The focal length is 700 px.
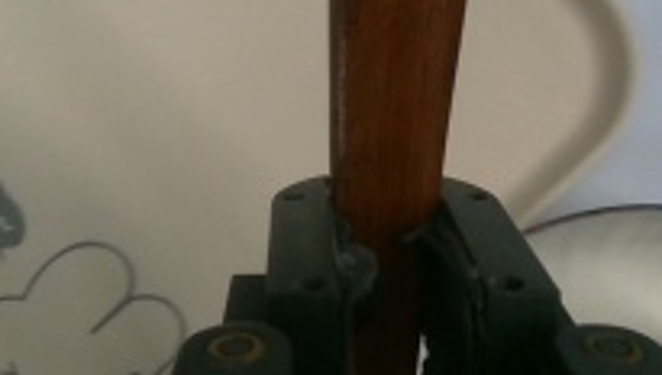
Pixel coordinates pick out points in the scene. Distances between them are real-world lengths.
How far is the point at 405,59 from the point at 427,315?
3.4 centimetres

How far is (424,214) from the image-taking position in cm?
9.5

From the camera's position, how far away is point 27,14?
21.0 cm

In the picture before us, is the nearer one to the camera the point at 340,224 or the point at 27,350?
the point at 340,224

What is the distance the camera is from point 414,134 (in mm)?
89

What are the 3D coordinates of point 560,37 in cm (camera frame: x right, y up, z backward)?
(7.1, 4.6, -21.8)

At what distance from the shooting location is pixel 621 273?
0.690 feet

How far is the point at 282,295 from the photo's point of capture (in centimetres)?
7.7

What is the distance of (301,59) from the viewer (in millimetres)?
215

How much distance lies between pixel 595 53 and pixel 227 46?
113mm

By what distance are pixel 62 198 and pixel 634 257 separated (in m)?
0.17

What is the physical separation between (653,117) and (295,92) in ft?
0.37

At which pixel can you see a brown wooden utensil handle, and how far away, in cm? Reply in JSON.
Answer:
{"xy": [405, 4], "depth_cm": 8.1}

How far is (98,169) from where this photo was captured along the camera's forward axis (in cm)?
21.1

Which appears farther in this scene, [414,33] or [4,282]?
[4,282]

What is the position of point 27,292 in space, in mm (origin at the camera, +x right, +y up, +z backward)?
(-92, -32, -210)

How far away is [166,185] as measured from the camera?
213 mm

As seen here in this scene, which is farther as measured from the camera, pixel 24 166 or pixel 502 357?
pixel 24 166
